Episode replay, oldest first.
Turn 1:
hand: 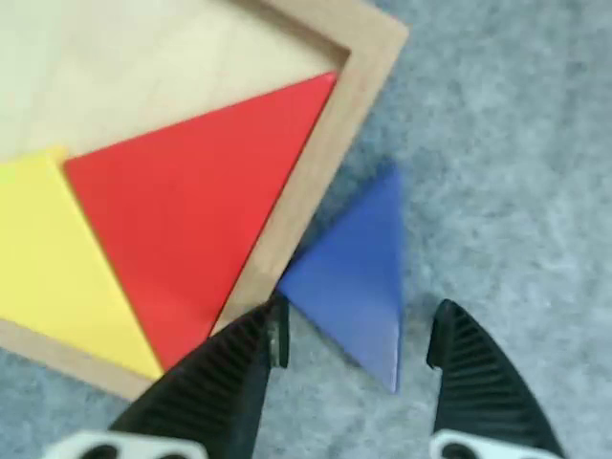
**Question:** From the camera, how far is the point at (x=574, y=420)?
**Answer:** 13.6 centimeters

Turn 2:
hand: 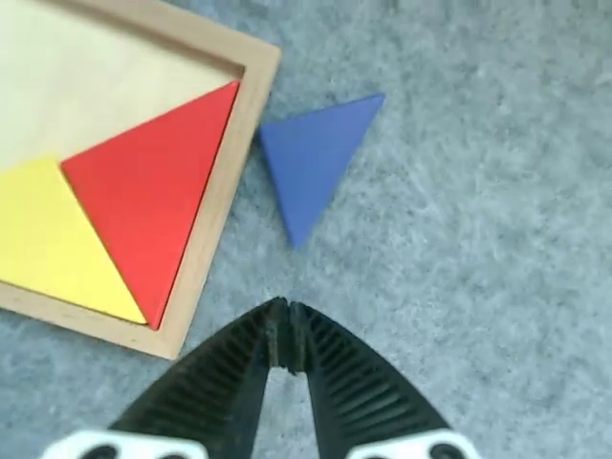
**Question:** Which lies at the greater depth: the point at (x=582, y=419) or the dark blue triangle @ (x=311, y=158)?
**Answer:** The point at (x=582, y=419)

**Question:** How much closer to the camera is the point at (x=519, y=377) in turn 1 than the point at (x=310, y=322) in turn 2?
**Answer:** 2.0 centimeters

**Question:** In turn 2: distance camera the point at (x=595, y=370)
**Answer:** 18.0 centimeters

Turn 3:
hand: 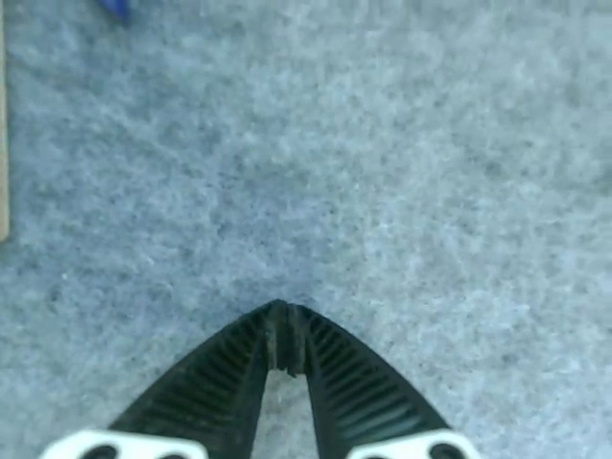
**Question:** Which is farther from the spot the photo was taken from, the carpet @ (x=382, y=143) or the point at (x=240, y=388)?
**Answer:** The carpet @ (x=382, y=143)

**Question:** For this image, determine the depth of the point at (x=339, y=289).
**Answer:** 11.4 centimeters

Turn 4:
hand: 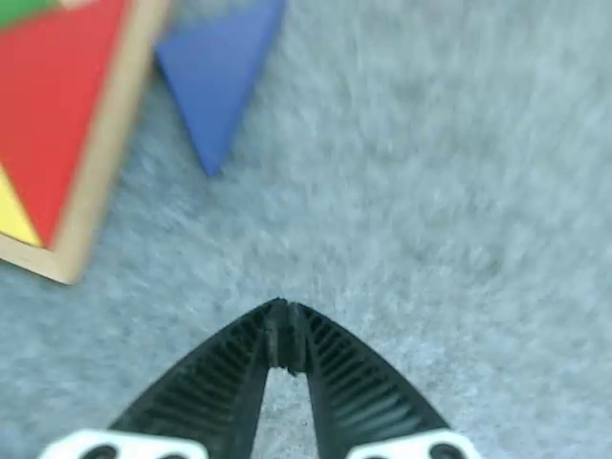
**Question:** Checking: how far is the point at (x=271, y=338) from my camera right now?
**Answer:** 10.8 centimeters

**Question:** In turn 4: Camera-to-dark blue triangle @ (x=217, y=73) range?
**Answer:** 14.5 centimeters

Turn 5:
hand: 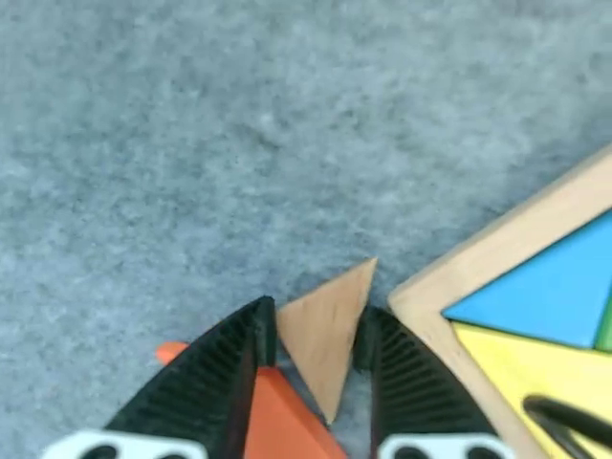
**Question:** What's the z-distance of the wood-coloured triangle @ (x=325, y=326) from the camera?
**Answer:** 13.4 centimeters

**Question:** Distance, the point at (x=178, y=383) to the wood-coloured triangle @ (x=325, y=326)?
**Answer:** 5.4 centimeters

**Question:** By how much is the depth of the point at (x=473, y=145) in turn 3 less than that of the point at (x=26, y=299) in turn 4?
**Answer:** 5.4 centimeters

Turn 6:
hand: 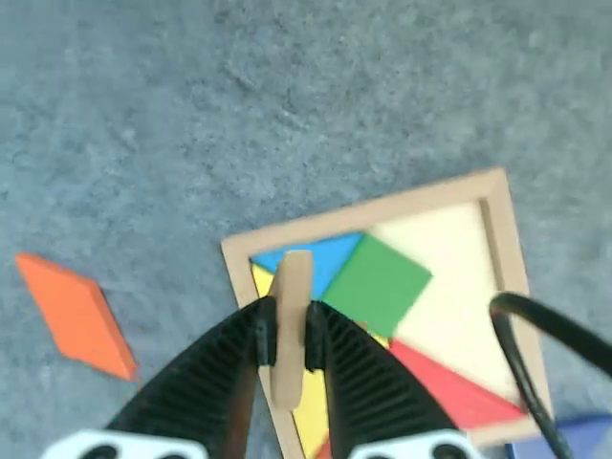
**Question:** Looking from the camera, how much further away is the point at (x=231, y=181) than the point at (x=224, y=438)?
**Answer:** 10.7 centimeters

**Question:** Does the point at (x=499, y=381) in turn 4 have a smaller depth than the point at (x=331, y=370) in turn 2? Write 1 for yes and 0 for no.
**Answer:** 0

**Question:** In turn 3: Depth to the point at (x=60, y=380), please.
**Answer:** 11.5 centimeters

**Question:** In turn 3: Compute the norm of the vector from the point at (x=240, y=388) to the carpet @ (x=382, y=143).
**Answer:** 6.5 centimeters

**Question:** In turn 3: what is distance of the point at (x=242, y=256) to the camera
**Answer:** 11.1 centimeters

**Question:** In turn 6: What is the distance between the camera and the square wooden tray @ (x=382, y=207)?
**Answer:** 17.7 centimeters

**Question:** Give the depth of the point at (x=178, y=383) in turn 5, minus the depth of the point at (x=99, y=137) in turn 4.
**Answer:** -5.6 centimeters

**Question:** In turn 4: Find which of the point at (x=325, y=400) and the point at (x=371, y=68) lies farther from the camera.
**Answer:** The point at (x=371, y=68)

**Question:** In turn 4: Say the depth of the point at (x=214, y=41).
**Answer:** 14.4 centimeters

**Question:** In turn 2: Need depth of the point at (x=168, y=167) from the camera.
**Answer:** 15.1 centimeters

